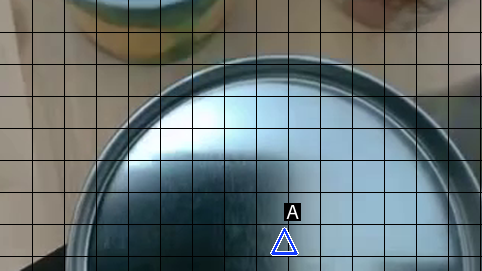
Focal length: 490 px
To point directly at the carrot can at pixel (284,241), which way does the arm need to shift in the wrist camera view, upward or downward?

Up

